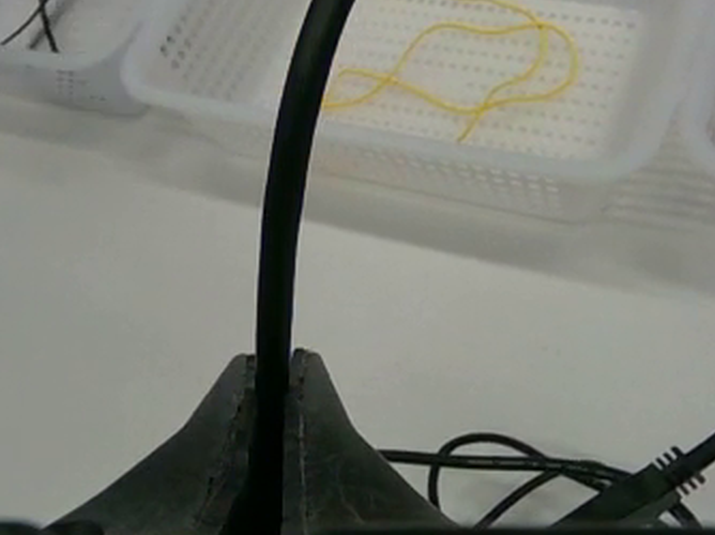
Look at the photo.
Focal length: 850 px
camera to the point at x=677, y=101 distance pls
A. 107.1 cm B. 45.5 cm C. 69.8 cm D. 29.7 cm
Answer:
B. 45.5 cm
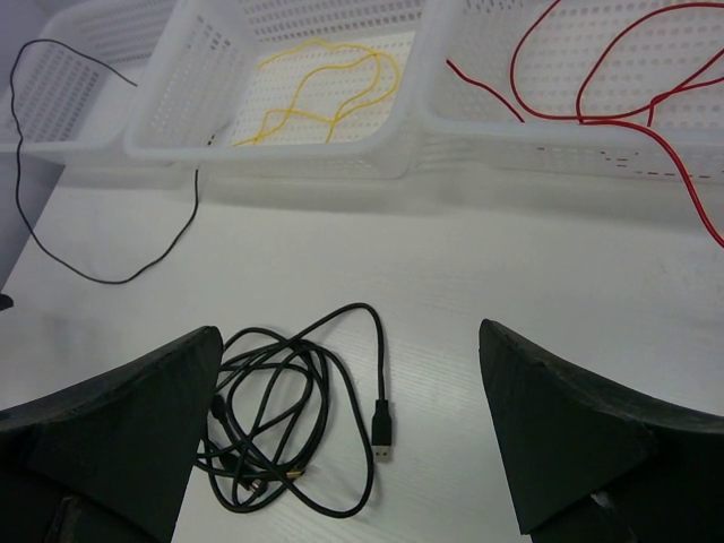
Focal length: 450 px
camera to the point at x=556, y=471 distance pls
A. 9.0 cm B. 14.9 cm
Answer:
A. 9.0 cm
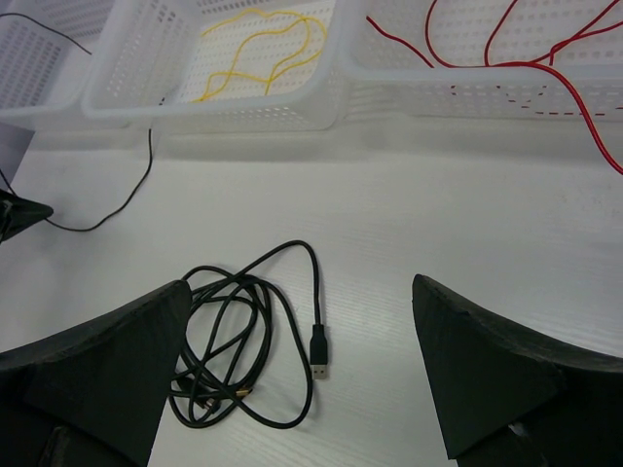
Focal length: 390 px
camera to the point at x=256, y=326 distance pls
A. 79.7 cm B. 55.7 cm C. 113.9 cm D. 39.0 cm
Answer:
D. 39.0 cm
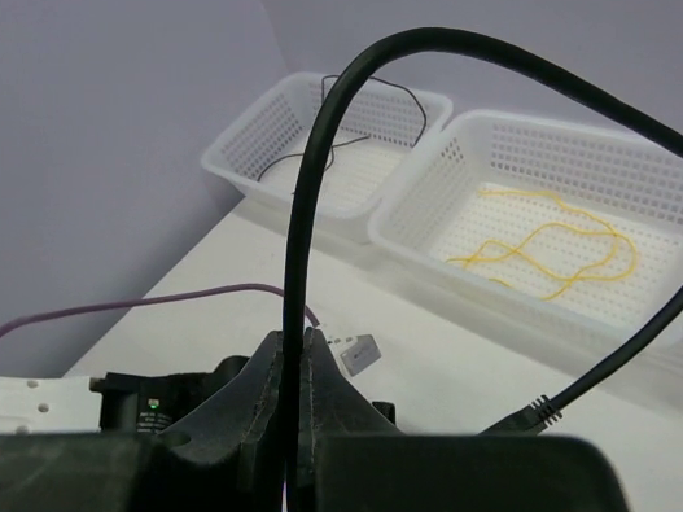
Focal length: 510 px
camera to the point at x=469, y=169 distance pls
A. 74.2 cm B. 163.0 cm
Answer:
A. 74.2 cm
